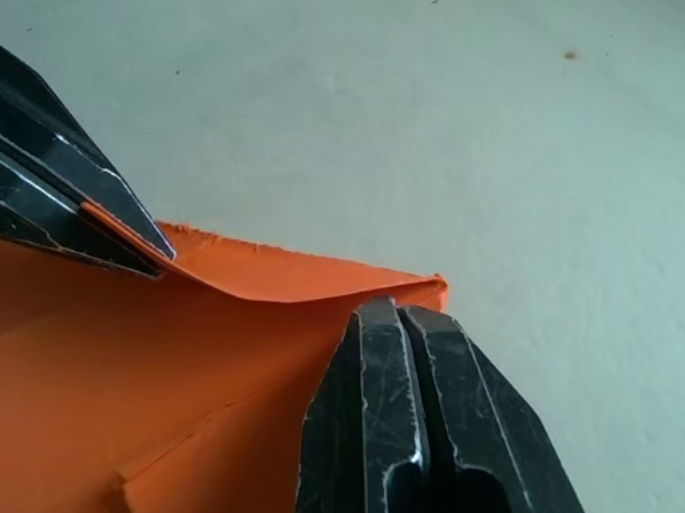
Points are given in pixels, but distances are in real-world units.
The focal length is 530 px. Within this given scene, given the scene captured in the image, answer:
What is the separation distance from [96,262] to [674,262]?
126mm

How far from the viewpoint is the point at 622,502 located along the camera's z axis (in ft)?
0.30

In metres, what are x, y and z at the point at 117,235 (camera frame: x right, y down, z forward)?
(-0.043, -0.004, 0.102)

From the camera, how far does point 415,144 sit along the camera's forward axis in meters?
0.14

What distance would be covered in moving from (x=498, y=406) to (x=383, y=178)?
3.12 inches

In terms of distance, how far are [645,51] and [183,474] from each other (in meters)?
0.17

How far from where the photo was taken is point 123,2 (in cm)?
17.7

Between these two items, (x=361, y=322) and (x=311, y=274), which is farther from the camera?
(x=311, y=274)

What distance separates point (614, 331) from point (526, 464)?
0.210 feet

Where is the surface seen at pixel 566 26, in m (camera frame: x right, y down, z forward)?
(0.071, -0.073, 0.163)

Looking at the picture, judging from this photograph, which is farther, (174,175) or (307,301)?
(174,175)

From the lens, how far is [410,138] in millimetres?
142

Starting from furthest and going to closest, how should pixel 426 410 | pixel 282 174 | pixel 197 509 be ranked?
pixel 282 174 > pixel 197 509 > pixel 426 410

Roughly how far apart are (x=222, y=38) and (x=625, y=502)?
0.530 ft

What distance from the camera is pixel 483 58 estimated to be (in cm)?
15.7

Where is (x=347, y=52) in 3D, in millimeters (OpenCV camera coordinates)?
(2, -62, 160)

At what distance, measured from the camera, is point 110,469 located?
94 mm

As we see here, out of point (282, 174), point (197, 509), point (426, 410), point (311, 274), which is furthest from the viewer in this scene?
point (282, 174)

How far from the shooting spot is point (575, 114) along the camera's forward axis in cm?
14.5

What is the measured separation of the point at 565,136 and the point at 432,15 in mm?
62

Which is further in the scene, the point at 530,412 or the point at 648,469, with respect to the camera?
the point at 648,469

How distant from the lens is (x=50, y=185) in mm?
98

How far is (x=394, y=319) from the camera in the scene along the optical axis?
3.29 inches
